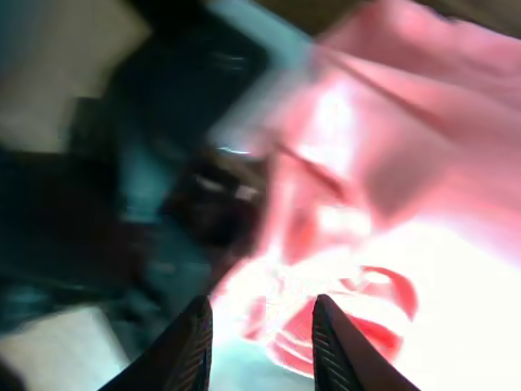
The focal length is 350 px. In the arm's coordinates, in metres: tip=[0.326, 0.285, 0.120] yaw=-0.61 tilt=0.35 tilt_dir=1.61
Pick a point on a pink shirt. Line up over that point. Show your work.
Pink shirt: at (440, 217)
Going straight down, the gripper lands at: (308, 221)
Error right in the picture ≈ 0.075 m
Error up in the picture ≈ 0.006 m
Picture right, in the arm's axes = (cos(yaw), sin(yaw)) = (cos(-0.61), sin(-0.61)) = (0.820, -0.573)
Picture up, in the arm's axes = (-sin(yaw), cos(yaw)) = (0.573, 0.820)
Move = error right × picture right + error up × picture up = 0.075 × (0.820, -0.573) + 0.006 × (0.573, 0.820) = (0.065, -0.038) m
Goal = tip + move = (0.326, 0.285) + (0.065, -0.038) = (0.391, 0.247) m
Distance to move = √(0.065² + (-0.038)²) = 0.075 m
Lined up to begin with (within 0.02 m)? 0.075 ≥ 0.02, so no
